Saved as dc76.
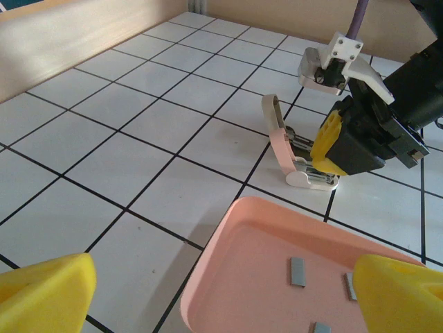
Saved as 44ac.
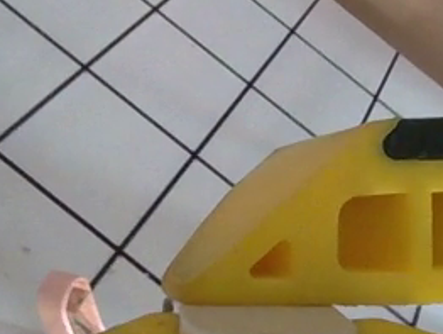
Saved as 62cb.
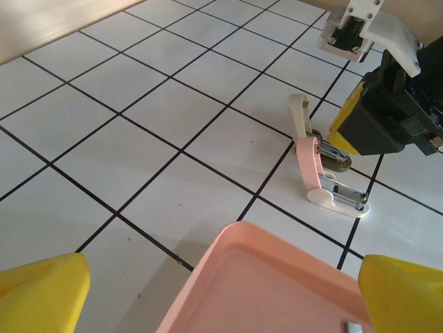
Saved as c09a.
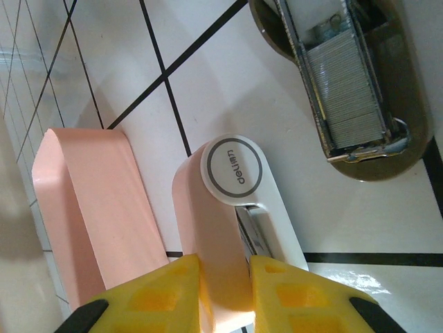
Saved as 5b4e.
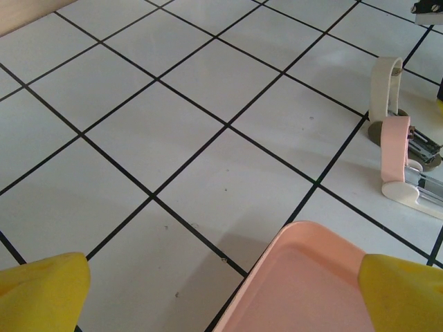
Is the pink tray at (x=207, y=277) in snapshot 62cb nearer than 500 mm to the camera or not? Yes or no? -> Yes
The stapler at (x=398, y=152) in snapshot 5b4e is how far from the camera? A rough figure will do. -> 193 mm.
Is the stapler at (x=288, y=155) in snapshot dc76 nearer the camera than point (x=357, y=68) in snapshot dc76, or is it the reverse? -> Point (x=357, y=68) in snapshot dc76 is in front.
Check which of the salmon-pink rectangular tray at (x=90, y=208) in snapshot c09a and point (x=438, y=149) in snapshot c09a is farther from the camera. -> The salmon-pink rectangular tray at (x=90, y=208) in snapshot c09a lies farther out.
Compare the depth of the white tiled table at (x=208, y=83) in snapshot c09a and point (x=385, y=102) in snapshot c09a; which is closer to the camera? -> Looks like point (x=385, y=102) in snapshot c09a.
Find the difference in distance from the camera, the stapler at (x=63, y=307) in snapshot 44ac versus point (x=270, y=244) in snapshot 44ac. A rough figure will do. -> Around 216 mm, I think.
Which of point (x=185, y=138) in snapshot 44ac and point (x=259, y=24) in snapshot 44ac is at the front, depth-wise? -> Point (x=185, y=138) in snapshot 44ac.
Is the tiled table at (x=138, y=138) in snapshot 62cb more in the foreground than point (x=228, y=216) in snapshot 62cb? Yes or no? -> No
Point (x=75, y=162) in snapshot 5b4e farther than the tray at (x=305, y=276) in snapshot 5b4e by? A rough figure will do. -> About 49 mm further away.
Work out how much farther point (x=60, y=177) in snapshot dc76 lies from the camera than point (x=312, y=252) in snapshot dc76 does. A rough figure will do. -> Roughly 60 mm farther from the camera.
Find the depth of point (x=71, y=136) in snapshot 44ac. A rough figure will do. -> Roughly 442 mm from the viewpoint.
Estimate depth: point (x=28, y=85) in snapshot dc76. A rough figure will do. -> About 458 mm.
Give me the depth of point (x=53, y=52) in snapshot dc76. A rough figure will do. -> Depth: 476 mm.
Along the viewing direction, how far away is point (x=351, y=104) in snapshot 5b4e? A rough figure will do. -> I'd estimate 287 mm.
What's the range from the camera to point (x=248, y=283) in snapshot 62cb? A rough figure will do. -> Estimated at 233 mm.
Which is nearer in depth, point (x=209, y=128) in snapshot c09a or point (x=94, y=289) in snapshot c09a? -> Point (x=209, y=128) in snapshot c09a is closer.
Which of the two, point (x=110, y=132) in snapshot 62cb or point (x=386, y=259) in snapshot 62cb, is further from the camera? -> It would be point (x=110, y=132) in snapshot 62cb.
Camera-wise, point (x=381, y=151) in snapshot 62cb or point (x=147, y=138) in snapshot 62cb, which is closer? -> Point (x=381, y=151) in snapshot 62cb, it seems.
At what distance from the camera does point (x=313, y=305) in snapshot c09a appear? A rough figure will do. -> 70 mm or so.
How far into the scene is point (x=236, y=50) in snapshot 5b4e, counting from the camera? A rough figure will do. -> About 328 mm from the camera.
